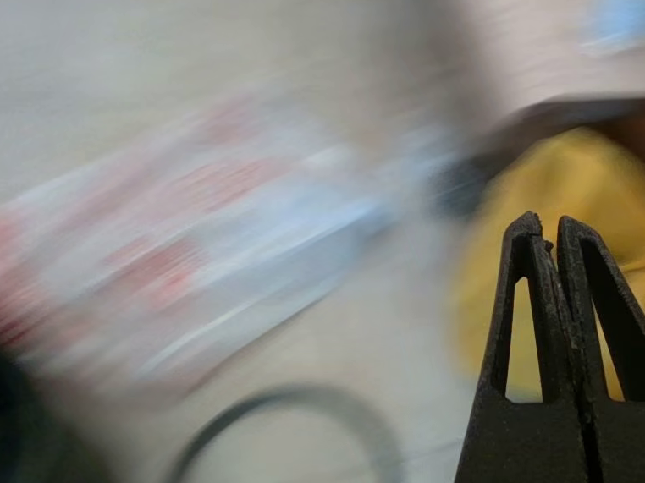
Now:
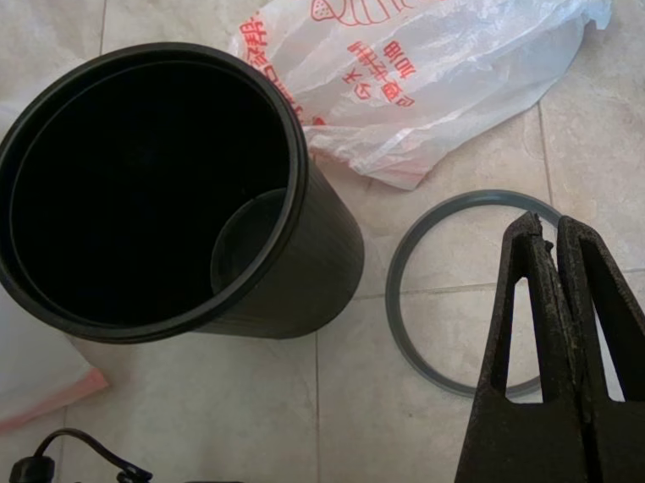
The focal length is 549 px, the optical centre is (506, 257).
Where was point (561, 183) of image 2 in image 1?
[353, 374]
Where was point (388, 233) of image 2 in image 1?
[163, 449]
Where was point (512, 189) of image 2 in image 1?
[305, 381]
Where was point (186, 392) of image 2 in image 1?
out of view
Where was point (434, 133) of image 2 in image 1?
[215, 335]
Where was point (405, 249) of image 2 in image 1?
[181, 467]
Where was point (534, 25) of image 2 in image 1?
[317, 233]
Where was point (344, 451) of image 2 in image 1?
out of view
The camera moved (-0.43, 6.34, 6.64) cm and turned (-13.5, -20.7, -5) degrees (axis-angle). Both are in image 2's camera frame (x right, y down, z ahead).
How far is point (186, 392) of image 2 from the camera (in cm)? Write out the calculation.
In image 1: out of view, so can't triangulate
Depth ≈ 65.2 cm
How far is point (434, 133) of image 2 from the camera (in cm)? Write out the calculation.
In image 1: (215, 335)
Lens distortion: small
With the camera's turn undone = (215, 335) rotated by (13.5, 20.7, 5) degrees = (437, 188)
Shift in y = 188 - 133 = 55 px
Pixels from centre = 188 - 257 = -69 px
Depth = (focal length × move down - pixels from centre × move ahead) / shift = (549 × 6.34 - (-69) × 6.64) / 55 = (3480.66 - (-458.16)) / 55 = 3938.82 / 55 = 71.6 cm
